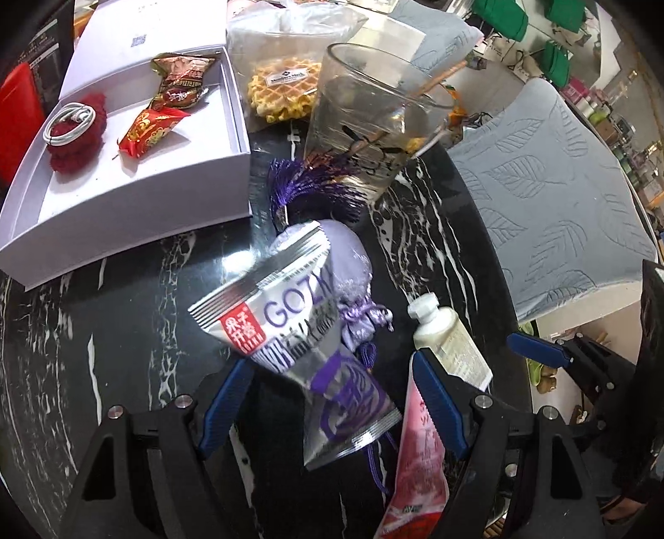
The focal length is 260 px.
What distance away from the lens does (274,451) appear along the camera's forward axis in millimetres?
118

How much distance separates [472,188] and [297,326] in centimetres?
50.3

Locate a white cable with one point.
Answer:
[69,122]

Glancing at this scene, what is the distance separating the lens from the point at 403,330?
171mm

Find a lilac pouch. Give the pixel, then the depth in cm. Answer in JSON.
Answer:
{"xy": [353, 266], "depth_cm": 14.2}

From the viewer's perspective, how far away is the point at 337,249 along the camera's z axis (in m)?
0.14

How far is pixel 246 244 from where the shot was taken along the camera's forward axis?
0.17 meters

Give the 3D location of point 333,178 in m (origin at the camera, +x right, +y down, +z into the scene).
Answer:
(0.001, -0.063, 0.170)

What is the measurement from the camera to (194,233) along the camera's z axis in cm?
15.9

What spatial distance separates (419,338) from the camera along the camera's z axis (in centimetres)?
15.4

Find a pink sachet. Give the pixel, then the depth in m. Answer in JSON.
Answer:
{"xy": [416, 466], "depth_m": 0.120}

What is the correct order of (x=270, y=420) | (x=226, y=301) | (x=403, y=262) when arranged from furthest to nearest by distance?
(x=403, y=262) → (x=270, y=420) → (x=226, y=301)

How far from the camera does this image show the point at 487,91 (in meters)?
1.36

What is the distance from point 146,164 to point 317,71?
18.5 cm

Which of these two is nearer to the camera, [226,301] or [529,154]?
[226,301]

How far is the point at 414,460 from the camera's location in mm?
122

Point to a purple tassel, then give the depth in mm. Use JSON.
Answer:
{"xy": [311, 191], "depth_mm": 173}

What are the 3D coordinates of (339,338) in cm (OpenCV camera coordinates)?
(0.3, 3.0, 10.9)

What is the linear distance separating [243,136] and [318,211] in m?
0.08

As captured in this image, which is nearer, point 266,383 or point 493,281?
point 266,383

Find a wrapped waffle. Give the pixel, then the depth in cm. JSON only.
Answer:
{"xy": [282, 91], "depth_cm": 19.5}

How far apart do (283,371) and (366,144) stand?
0.13 meters

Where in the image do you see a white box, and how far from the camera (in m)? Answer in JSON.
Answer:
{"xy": [136, 166], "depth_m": 0.162}
